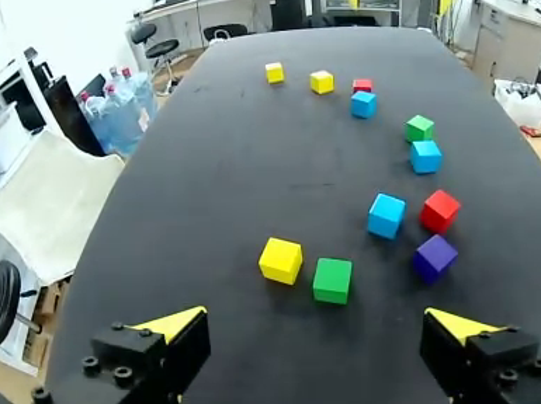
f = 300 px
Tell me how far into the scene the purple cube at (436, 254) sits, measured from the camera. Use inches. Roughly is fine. Somewhere near 10 in.
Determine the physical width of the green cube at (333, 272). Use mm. The green cube at (333, 272): about 30 mm.
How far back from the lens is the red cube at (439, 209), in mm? Estimated at 286 mm.
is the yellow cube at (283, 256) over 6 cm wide no
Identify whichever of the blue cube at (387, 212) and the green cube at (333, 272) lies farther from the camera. That would be the blue cube.
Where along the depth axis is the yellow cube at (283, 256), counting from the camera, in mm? It's 265 mm away.
